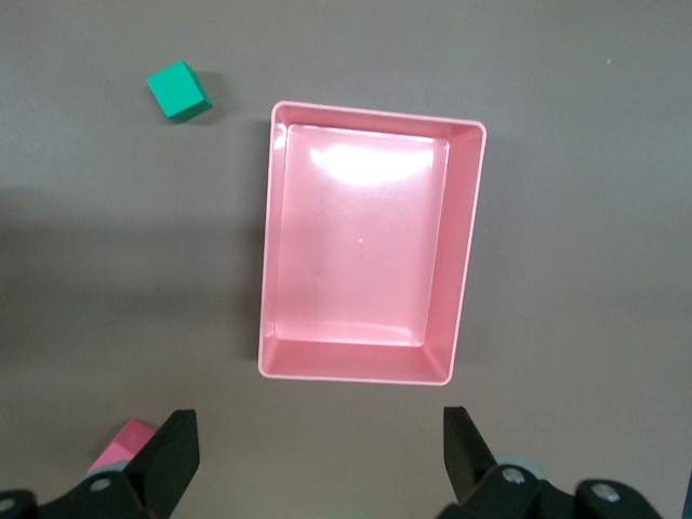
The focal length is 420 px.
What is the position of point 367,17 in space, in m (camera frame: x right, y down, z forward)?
(0.024, -0.308, 0.525)

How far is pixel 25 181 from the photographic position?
0.535 m

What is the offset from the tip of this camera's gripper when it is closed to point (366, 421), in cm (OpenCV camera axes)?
(3.8, 18.4, 47.3)

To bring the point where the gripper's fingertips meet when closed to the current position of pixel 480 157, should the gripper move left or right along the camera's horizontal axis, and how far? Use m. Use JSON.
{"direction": "right", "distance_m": 0.161}

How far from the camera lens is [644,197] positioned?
0.598m

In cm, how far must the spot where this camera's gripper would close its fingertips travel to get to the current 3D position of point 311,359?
39.5

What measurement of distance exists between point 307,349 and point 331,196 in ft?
0.698

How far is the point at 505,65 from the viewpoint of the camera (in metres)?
0.548

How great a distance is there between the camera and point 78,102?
20.50 inches

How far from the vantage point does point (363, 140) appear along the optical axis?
553mm

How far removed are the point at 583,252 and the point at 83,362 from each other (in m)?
0.736

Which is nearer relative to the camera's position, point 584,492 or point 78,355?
point 584,492

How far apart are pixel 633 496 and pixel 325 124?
1.655 feet

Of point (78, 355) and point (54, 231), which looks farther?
point (78, 355)

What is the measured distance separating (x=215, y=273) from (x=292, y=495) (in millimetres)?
374

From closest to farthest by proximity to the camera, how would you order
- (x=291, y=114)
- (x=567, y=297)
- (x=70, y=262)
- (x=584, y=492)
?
(x=584, y=492) < (x=291, y=114) < (x=70, y=262) < (x=567, y=297)

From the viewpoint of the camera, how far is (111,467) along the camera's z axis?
55.5 cm

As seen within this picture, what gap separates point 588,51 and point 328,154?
0.374 m

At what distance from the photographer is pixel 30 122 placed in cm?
52.2

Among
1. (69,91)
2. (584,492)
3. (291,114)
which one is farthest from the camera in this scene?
(69,91)

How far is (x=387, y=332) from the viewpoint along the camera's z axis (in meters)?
0.610

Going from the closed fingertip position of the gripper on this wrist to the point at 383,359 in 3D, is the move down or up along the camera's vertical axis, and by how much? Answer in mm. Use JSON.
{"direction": "down", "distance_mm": 74}

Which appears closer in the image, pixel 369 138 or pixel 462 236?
pixel 462 236

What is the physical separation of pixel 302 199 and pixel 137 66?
10.28 inches

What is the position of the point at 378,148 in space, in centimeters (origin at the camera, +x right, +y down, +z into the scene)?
(4.1, -15.0, 55.7)

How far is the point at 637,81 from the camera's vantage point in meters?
0.565

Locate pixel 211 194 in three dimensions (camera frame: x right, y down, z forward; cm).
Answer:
(-18.2, -8.9, 55.5)
